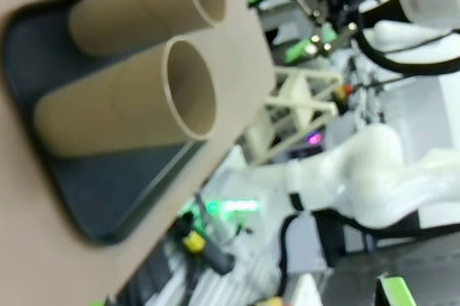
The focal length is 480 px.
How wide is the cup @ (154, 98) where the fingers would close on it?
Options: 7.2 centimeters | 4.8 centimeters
7.2 centimeters
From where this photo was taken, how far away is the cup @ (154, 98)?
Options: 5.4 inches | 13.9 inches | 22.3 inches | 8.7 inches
13.9 inches
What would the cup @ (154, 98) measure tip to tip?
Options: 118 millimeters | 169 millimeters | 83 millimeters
169 millimeters
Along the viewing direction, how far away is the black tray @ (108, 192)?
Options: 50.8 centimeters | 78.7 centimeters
50.8 centimeters
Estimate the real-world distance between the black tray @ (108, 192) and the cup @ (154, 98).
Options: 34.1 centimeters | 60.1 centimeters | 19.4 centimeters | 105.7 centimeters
19.4 centimeters
